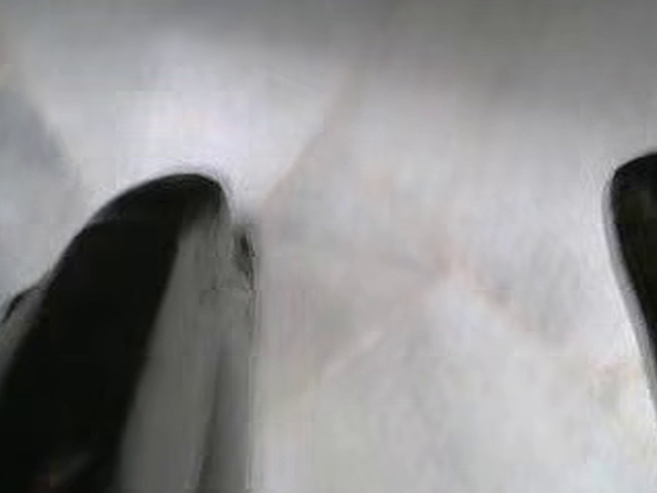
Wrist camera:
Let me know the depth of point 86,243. 7.9 cm.
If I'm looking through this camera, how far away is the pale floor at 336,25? 59.5 cm.
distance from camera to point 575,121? 61.7 cm.
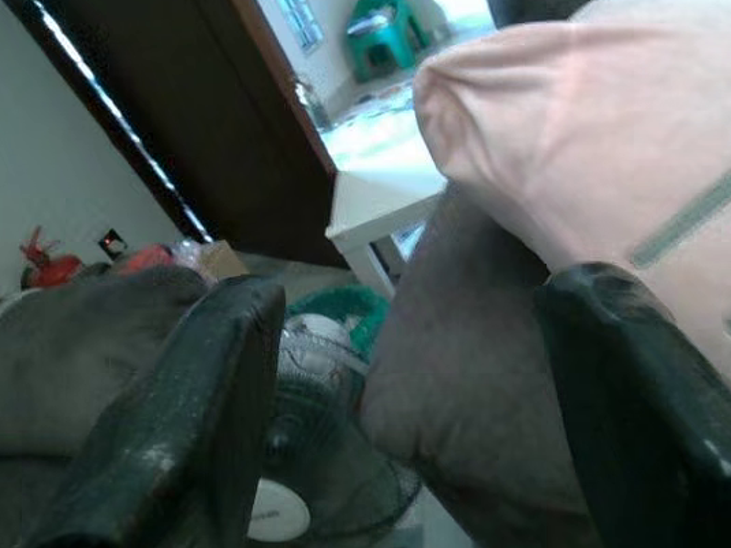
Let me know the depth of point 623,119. 29.4 cm.
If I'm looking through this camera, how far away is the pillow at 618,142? 29.2 cm.
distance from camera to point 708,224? 26.4 cm.
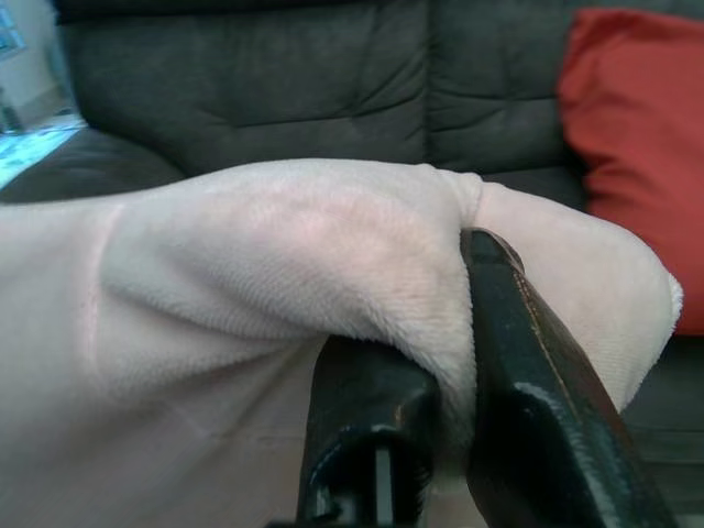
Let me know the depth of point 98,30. 80.7 cm.
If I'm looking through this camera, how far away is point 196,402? 8.4 cm.
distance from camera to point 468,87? 82.0 cm.
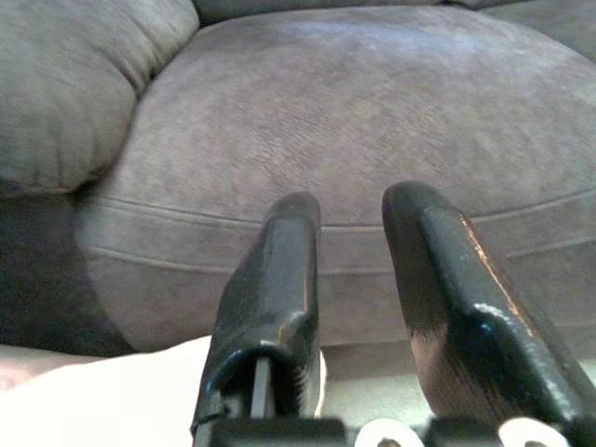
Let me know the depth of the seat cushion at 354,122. 30.4 cm.
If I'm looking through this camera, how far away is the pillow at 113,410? 27.4 cm.
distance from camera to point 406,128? 30.2 cm.
